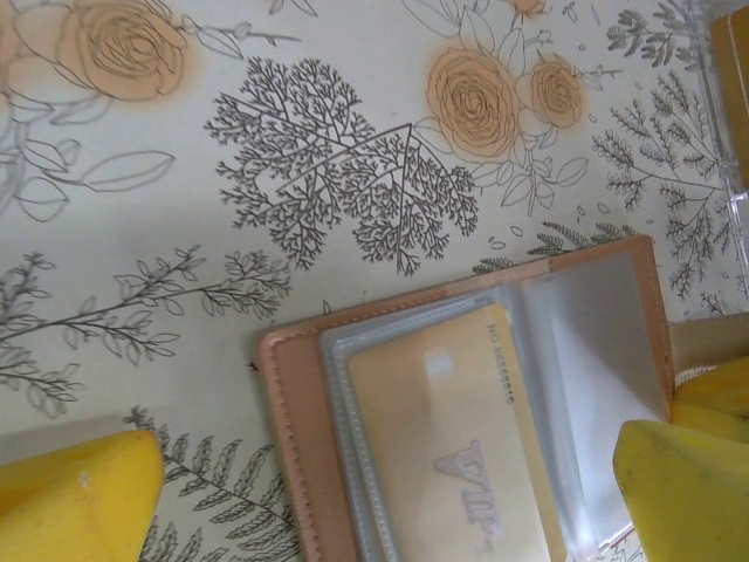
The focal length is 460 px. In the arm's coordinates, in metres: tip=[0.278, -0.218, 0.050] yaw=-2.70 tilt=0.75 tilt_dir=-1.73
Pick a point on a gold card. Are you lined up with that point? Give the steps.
Gold card: pixel (440, 391)
Going straight down, the gripper lands at: (331, 425)
Gap right in the picture ≈ 0.032 m
Gap up in the picture ≈ 0.007 m
Picture right, in the arm's axes = (cos(yaw), sin(yaw)) = (cos(-2.70), sin(-2.70)) = (-0.904, -0.427)
Picture up, in the arm's axes = (-sin(yaw), cos(yaw)) = (0.427, -0.904)
Move = gap right × picture right + gap up × picture up = 0.032 × (-0.904, -0.427) + 0.007 × (0.427, -0.904) = (-0.026, -0.020) m
Target = tip + move = (0.278, -0.218) + (-0.026, -0.020) = (0.252, -0.238) m
Length of the move = √((-0.026)² + (-0.020)²) = 0.033 m
Lined up (within 0.02 m)? 0.033 ≥ 0.02, so no
